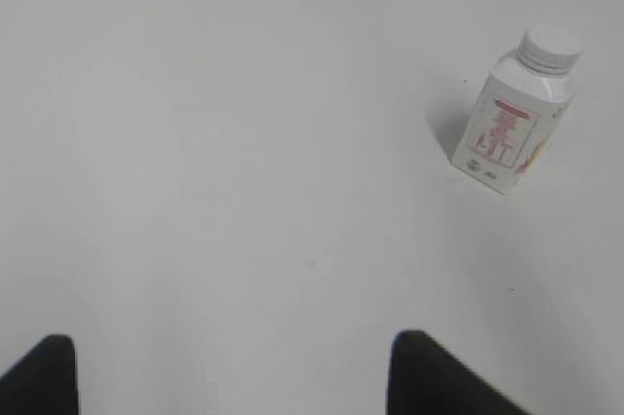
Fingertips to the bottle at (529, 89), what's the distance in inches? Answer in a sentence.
The bottle at (529, 89) is 14.5 inches away.
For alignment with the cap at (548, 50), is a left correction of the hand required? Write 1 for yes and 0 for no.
0
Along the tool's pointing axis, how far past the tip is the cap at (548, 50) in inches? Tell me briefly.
12.1 inches from the fingertips.
